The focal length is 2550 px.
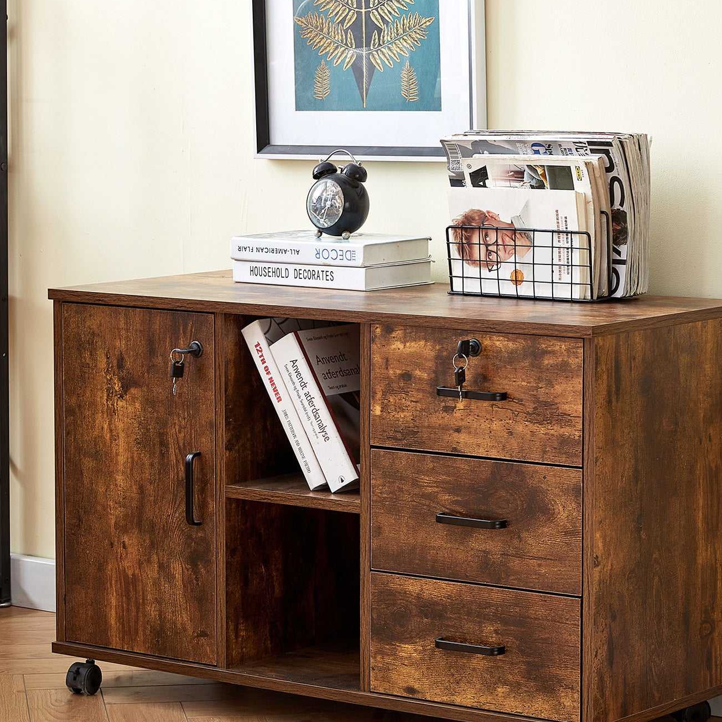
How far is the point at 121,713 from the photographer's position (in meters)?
4.07

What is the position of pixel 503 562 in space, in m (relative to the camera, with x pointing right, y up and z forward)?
(0.20, -0.28, 3.49)

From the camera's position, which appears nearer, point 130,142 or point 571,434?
point 571,434

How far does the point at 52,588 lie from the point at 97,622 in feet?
3.34

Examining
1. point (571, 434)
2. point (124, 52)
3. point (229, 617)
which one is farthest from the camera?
point (124, 52)

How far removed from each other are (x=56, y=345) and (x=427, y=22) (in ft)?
2.68

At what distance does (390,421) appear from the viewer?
361cm

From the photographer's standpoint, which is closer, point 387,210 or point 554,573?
point 554,573

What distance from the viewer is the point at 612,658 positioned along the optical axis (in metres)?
3.45

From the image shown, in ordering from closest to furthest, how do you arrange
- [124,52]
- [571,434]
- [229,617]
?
1. [571,434]
2. [229,617]
3. [124,52]

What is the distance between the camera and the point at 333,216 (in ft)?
13.5

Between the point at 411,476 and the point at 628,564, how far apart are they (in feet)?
1.11

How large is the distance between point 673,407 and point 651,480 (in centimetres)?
12

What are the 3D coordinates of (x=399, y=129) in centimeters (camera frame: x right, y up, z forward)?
(7, 40, 438)

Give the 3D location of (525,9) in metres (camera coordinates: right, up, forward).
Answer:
(0.27, 0.57, 4.16)

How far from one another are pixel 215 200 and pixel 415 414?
1.35m

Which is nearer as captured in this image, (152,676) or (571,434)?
(571,434)

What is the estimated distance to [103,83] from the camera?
196 inches

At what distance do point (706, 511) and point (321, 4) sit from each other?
4.11ft

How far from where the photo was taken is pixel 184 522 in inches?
157

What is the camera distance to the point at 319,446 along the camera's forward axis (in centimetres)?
385

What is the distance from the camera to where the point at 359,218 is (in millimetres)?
4136

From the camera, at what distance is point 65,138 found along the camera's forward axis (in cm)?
506
